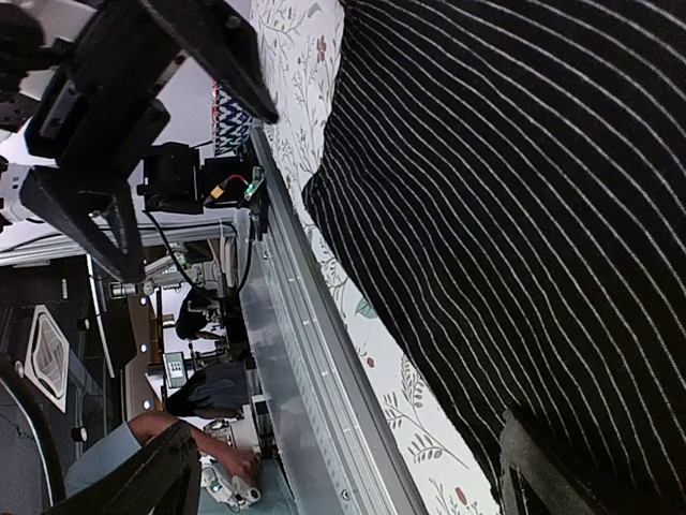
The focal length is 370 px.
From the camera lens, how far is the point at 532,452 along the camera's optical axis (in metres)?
0.073

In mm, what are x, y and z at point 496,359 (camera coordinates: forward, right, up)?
(94, 43, -29)

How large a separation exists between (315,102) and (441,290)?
16.5 centimetres

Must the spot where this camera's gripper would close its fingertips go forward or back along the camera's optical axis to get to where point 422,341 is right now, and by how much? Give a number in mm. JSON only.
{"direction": "forward", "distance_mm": 29}

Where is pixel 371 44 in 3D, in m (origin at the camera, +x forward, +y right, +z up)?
(0.129, 0.011, 0.084)

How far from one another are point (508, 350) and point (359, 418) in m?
0.160

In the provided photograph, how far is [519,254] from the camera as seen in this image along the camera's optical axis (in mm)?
83

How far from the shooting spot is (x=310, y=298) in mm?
292

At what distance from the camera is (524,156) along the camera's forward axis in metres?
0.076

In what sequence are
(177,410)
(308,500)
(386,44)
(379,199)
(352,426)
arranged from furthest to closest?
(177,410)
(308,500)
(352,426)
(379,199)
(386,44)

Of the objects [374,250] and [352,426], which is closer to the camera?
[374,250]

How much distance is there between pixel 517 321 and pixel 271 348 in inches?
18.20

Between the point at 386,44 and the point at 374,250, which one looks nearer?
the point at 386,44

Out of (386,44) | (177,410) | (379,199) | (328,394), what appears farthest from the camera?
(177,410)

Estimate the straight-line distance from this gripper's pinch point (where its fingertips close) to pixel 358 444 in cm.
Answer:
15.2

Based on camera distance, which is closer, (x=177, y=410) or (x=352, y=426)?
(x=352, y=426)

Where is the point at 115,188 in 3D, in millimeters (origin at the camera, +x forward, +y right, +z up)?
(170, -125, 37)

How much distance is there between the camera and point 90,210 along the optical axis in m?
0.156

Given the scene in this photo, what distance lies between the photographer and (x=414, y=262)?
126mm

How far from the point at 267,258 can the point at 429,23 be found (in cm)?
35.8

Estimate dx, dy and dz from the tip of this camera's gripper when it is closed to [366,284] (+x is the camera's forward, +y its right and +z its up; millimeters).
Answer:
(55, 7, 40)

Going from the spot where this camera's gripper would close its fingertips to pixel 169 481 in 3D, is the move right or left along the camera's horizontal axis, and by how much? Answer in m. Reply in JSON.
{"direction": "left", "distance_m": 0.045}

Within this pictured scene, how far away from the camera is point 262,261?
478 mm

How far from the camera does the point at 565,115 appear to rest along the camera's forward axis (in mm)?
63

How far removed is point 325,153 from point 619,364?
0.158 m

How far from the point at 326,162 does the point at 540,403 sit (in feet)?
0.477

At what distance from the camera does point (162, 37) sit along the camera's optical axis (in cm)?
13.2
